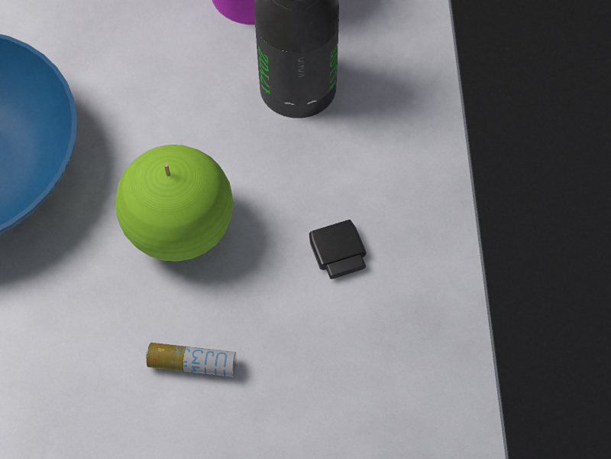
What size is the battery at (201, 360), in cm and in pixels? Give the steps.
Real span ≈ 5.1 cm
Endpoints: (146, 354), (235, 364)
Apparent span = √((235 − 146)² + (364 − 354)²) = 90 px
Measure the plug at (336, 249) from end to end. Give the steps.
Real span ≈ 3.0 cm
Endpoints: (315, 256), (362, 242)
Apparent span = √((362 − 315)² + (256 − 242)²) = 49 px
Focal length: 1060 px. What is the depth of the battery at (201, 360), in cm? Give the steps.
Depth = focal length × real span / apparent span = 1060 × 5.1 / 90 = 60.1 cm
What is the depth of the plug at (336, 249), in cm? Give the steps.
Depth = focal length × real span / apparent span = 1060 × 3.0 / 49 = 64.9 cm
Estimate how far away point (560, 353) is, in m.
1.474
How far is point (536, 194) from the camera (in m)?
1.598
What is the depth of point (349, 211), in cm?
66.1
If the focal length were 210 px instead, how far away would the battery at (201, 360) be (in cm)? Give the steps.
Depth = focal length × real span / apparent span = 210 × 5.1 / 90 = 11.9 cm
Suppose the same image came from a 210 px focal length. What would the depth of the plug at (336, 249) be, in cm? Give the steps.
Depth = focal length × real span / apparent span = 210 × 3.0 / 49 = 12.9 cm
